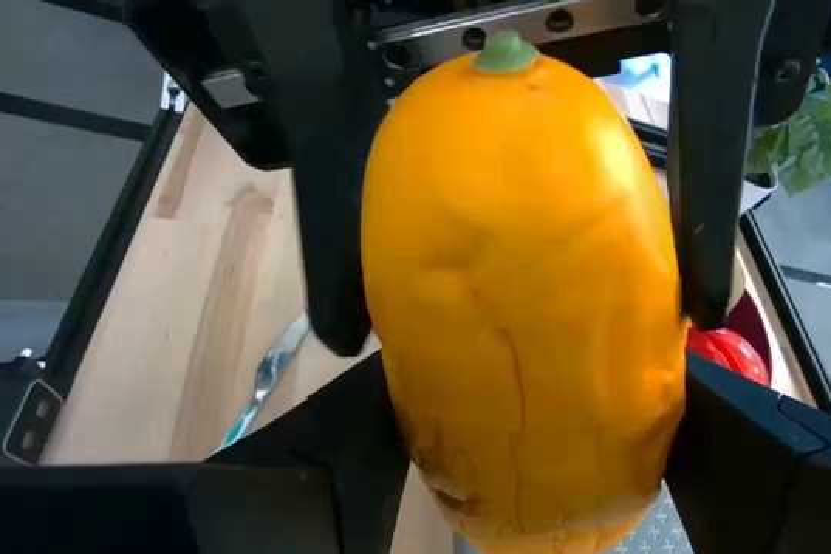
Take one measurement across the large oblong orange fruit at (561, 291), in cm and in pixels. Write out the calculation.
True span ≈ 4.5 cm
Opposite edges: (374, 322), (676, 273)
Apparent span = √((676 − 374)² + (322 − 273)²) = 306 px
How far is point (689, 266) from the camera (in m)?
0.080
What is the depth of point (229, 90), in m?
0.134
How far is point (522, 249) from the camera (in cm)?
6.5
